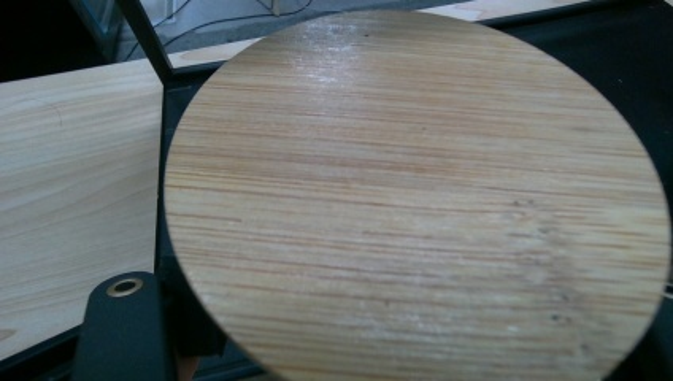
Point column 65, row 229 to point column 107, row 80, how far?
1. 5.9cm 2. 27.7cm 3. 59.9cm 4. 12.8cm

4

What's the depth of point column 107, row 80 in this frame?
1. 95.7cm 2. 49.8cm 3. 26.0cm

3

At what distance from the camera does point column 526, row 37 appear?
1. 13.1cm 2. 6.5cm 3. 3.2cm 4. 26.6cm

4

Distance from camera to point column 649, row 94: does it exceed 10cm?
1. Yes 2. No

1

Measure how far point column 194, row 21 and point column 5, row 215 are from each other.
1. 209.4cm 2. 87.2cm 3. 56.3cm 4. 135.1cm

4

checking depth order, point column 54, row 81 or point column 194, row 21 nearer the camera?
1. point column 54, row 81 2. point column 194, row 21

1

Can you tell how far point column 5, row 215 is from the camera?
1. 13.4cm 2. 19.7cm

2

